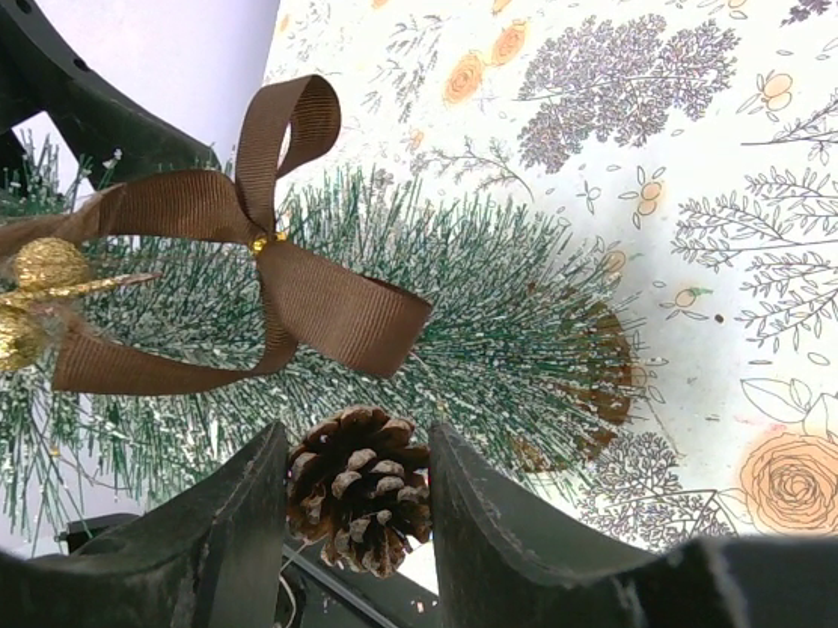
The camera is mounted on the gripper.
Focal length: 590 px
Does dragging the gold sprig rightward take it away from the middle of the image?
Answer:
no
If paint floods the photo upward from the bottom, does the gold sprig stay clear of it longer than the brown pine cone?
Answer:
yes
Should I tell a person facing the camera to turn to their right from the brown pine cone to find the gold sprig?
Answer:
yes
